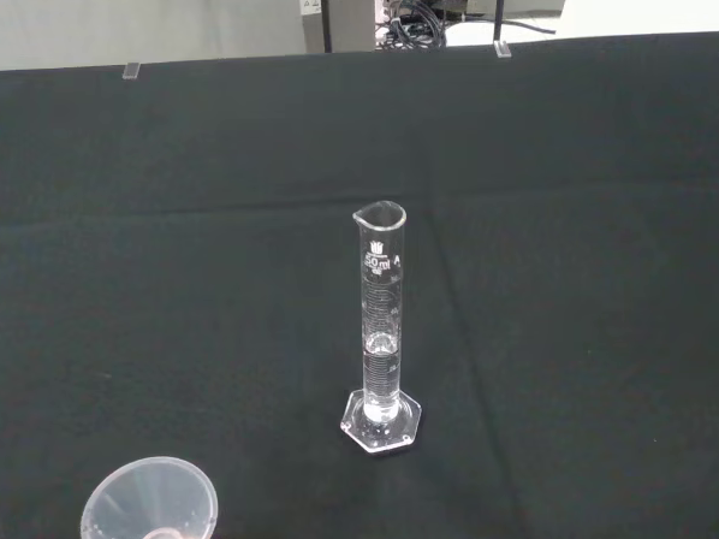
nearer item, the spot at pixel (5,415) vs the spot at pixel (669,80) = the spot at pixel (5,415)
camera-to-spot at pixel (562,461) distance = 20.8in
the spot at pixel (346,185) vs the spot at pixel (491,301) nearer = the spot at pixel (491,301)
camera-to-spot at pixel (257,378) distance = 23.1in
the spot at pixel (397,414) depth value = 21.4in
